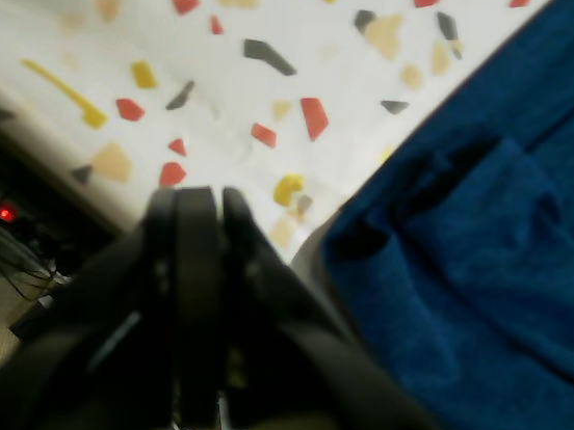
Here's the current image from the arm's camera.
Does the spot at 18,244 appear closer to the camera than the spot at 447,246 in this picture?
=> No.
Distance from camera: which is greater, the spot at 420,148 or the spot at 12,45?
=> The spot at 420,148.
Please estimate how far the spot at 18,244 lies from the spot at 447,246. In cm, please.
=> ~79.3 cm.
